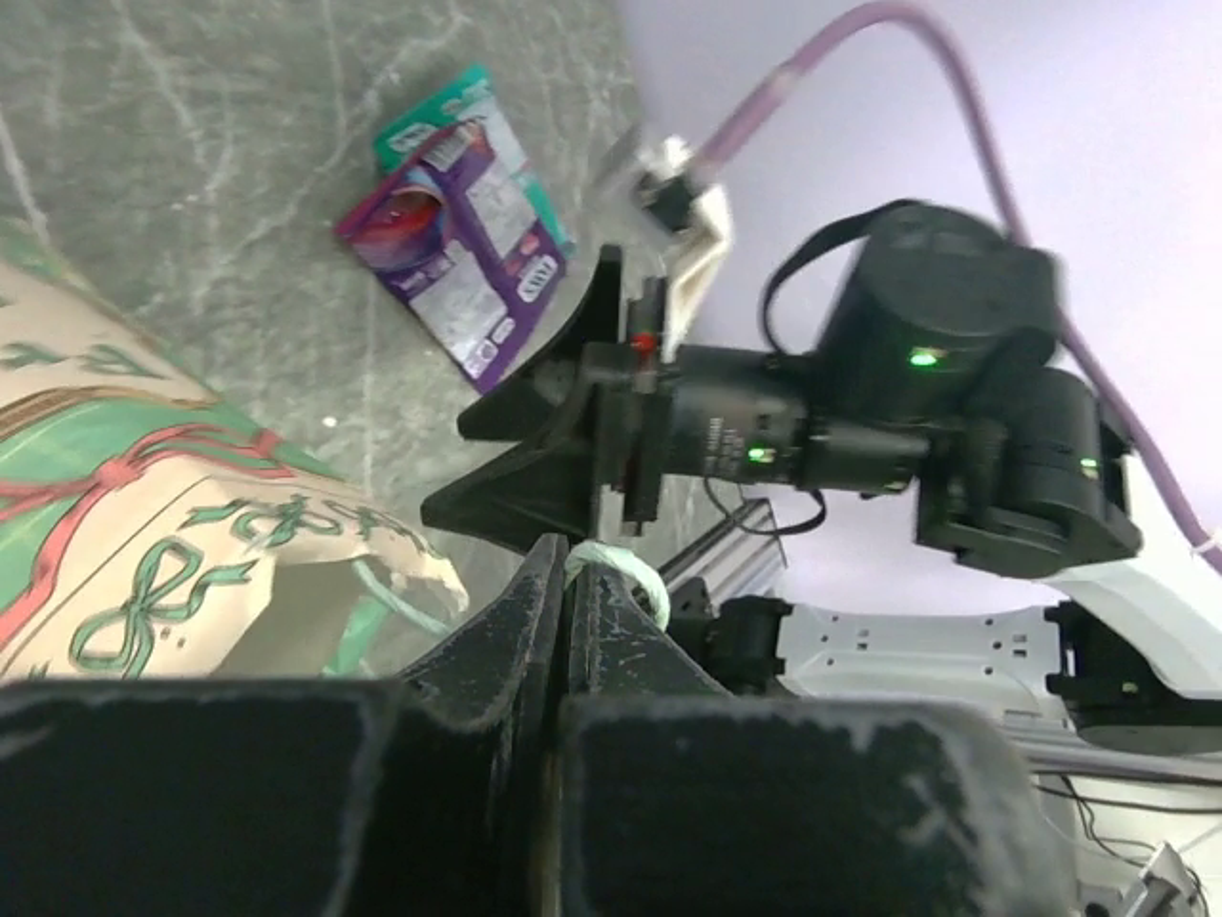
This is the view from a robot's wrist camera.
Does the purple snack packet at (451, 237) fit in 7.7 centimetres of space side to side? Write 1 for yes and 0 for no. 0
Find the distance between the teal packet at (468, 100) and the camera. 54.5 centimetres
